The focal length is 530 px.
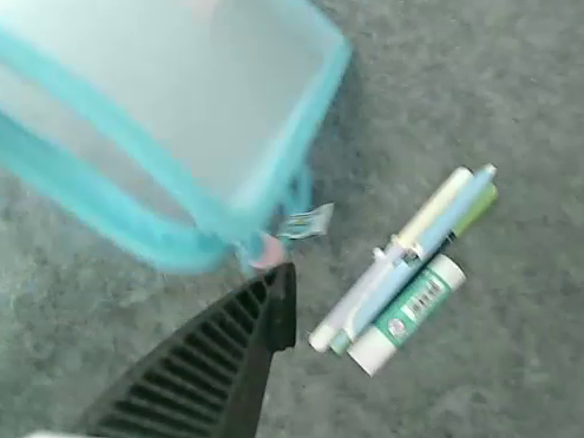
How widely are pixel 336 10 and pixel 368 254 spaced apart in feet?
0.511

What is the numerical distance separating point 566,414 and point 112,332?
0.270m

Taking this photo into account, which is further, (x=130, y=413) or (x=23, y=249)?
(x=23, y=249)

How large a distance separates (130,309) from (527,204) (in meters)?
0.247

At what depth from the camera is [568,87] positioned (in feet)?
1.088

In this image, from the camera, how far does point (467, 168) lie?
1.067ft

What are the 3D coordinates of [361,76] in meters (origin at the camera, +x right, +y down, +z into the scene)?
(0.044, -0.090, 0.329)

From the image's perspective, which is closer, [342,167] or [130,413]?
[130,413]

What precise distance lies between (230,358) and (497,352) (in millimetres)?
261

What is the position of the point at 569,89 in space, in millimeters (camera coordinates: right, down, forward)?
(180, -84, 332)

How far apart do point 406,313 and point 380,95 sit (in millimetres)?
135

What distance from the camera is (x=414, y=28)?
33.3 centimetres

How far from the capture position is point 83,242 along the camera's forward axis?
1.034 ft

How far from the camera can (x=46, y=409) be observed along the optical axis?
0.307 m

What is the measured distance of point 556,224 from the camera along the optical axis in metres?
0.324

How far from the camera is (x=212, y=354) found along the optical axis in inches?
3.99

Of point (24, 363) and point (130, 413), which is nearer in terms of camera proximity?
point (130, 413)

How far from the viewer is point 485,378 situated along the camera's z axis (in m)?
0.315

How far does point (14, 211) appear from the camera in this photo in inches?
12.39

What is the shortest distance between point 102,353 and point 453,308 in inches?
8.03

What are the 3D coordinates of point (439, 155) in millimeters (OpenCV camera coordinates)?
(92, -40, 326)
